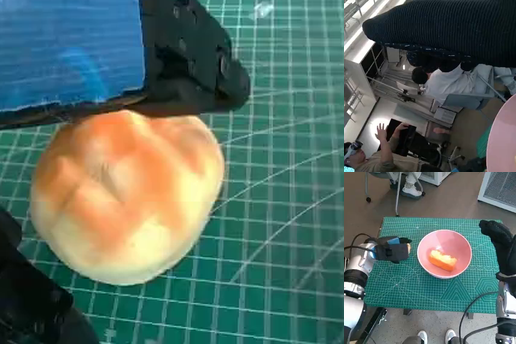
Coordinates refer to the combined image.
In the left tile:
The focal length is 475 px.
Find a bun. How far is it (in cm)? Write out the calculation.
Position in the image: (126, 192)
Endpoints: (32, 189), (212, 205)
Apparent span = √((212 − 32)² + (205 − 189)²) = 181 px
Physical span ≈ 6.6 cm
Distance = focal length × physical span / apparent span = 475 × 6.6 / 181 = 17.3 cm
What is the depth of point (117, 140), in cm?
16.5
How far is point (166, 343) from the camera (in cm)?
17.3
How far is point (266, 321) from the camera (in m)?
0.17
